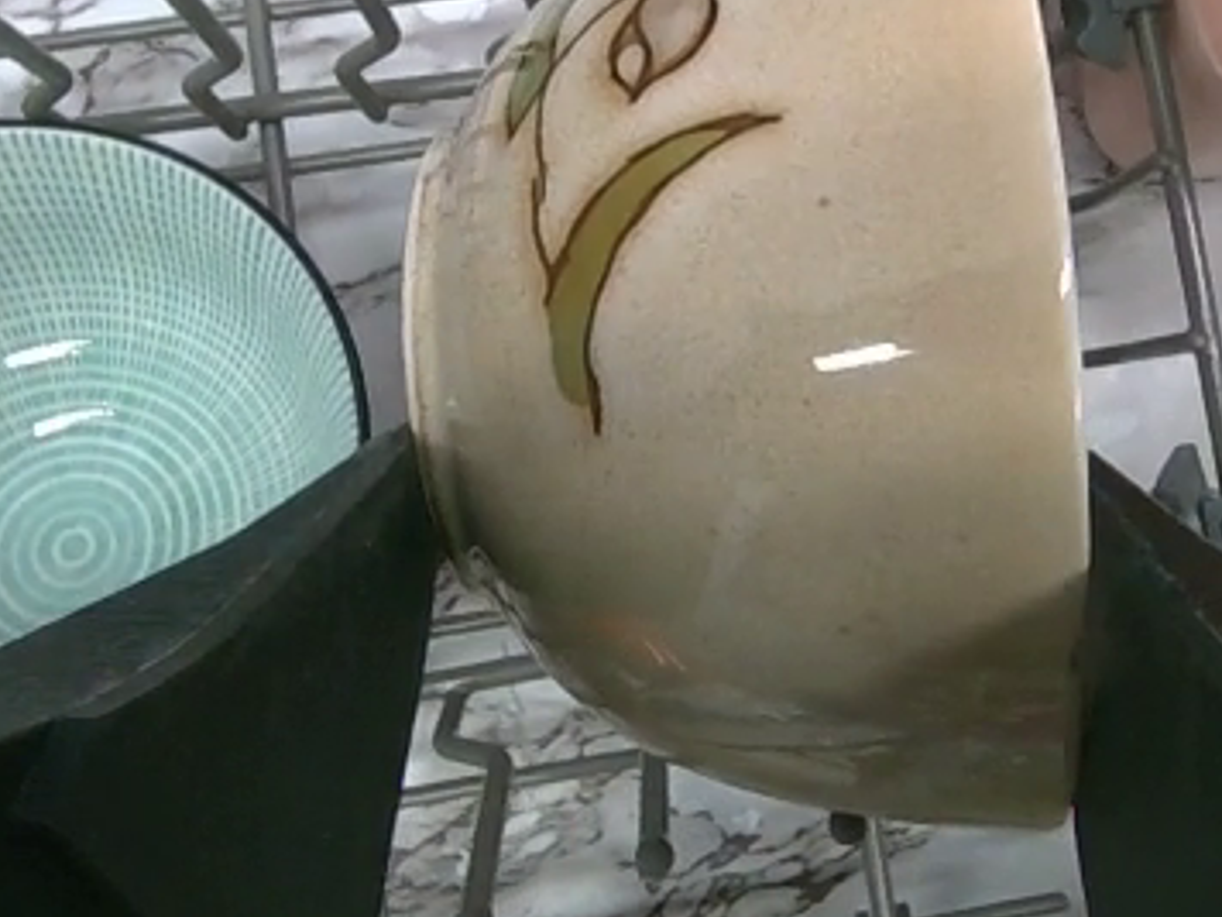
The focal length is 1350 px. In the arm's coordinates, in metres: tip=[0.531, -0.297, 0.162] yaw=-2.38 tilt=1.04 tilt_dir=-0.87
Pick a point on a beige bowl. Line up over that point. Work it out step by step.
Beige bowl: pixel (746, 334)
Where the gripper would land: (739, 468)
Error right in the image ≈ -0.002 m
Error up in the image ≈ 0.010 m
Image right, in the arm's axes = (cos(yaw), sin(yaw)) = (cos(-2.38), sin(-2.38)) = (-0.724, -0.690)
Image up, in the arm's axes = (-sin(yaw), cos(yaw)) = (0.690, -0.724)
Move = error right × image right + error up × image up = -0.002 × (-0.724, -0.690) + 0.010 × (0.690, -0.724) = (0.008, -0.006) m
Target = tip + move = (0.531, -0.297) + (0.008, -0.006) = (0.539, -0.303) m
Distance to move = √(0.008² + (-0.006)²) = 0.010 m
Lined up to begin with (within 0.02 m)? 0.010 < 0.02, so yes
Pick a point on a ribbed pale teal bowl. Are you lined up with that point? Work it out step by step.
Ribbed pale teal bowl: pixel (15, 365)
Where the gripper would land: (739, 468)
Error right in the image ≈ -0.122 m
Error up in the image ≈ 0.021 m
Image right, in the arm's axes = (cos(yaw), sin(yaw)) = (cos(-2.38), sin(-2.38)) = (-0.724, -0.690)
Image up, in the arm's axes = (-sin(yaw), cos(yaw)) = (0.690, -0.724)
Move = error right × image right + error up × image up = -0.122 × (-0.724, -0.690) + 0.021 × (0.690, -0.724) = (0.103, 0.069) m
Target = tip + move = (0.531, -0.297) + (0.103, 0.069) = (0.634, -0.228) m
Distance to move = √(0.103² + 0.069²) = 0.124 m
Lined up (within 0.02 m)? 0.124 ≥ 0.02, so no
